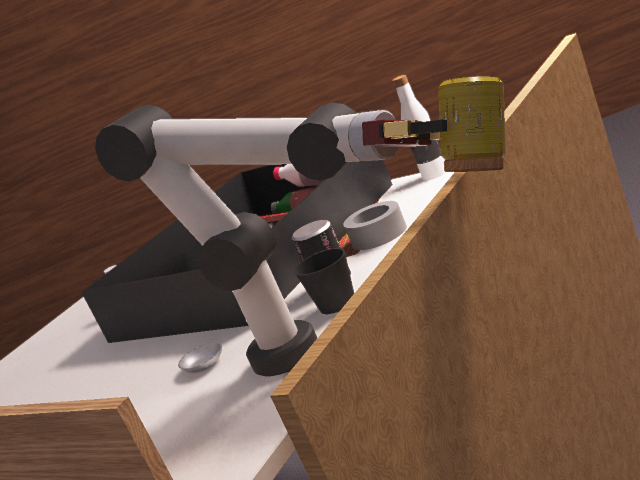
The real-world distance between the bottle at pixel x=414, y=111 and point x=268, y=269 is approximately 2.3 feet.
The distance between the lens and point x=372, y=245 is 5.3 feet.
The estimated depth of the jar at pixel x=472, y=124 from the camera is 3.3 feet.
